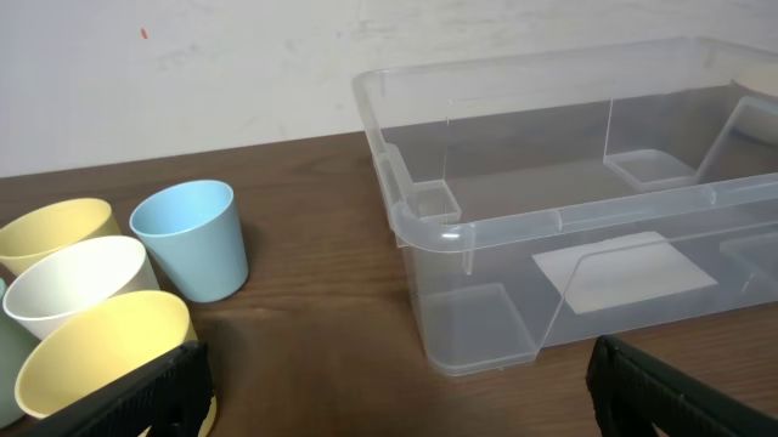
(1) How far forward must the end effector still travel before its fingertips draw level with the white cup at (99, 268)?
A) 0.02 metres
B) 0.04 metres
C) 0.17 metres
D) 0.08 metres
Solution: C
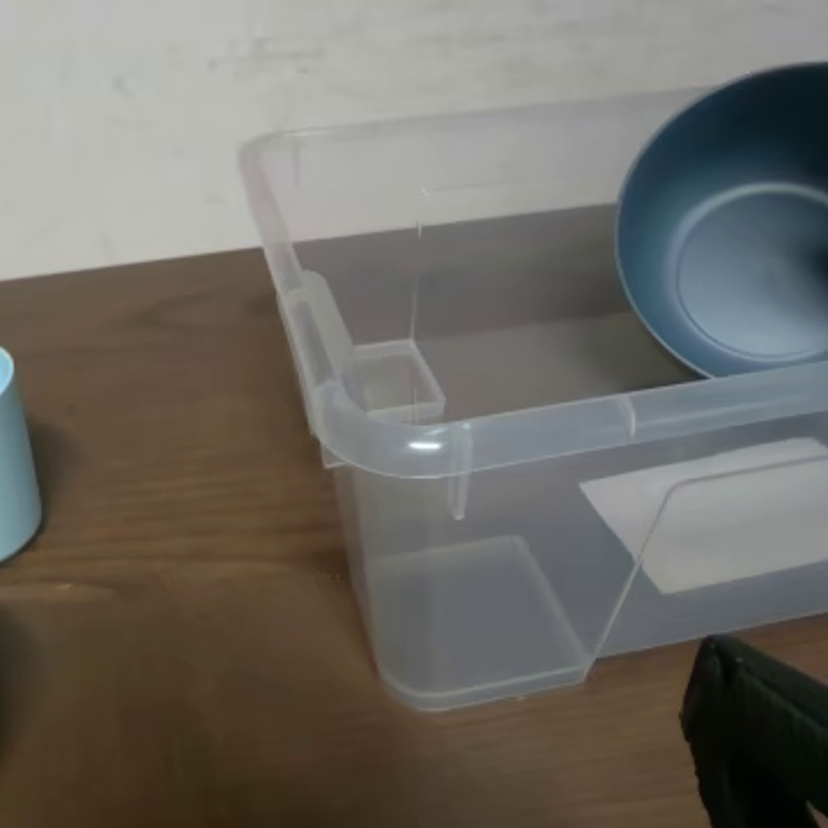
(2) How far forward must the end effector still travel before its fingertips draw level with the container at (608, 504)?
A) 0.04 metres
B) 0.07 metres
C) 0.11 metres
D) 0.17 metres
Solution: C
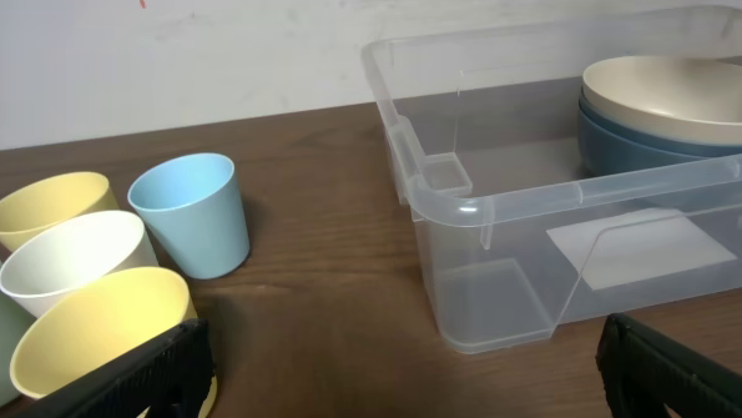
(3) How far forward must the end effector still travel before its fingertips draw level with the blue bowl at (689, 149)?
A) 0.14 metres
B) 0.21 metres
Solution: B
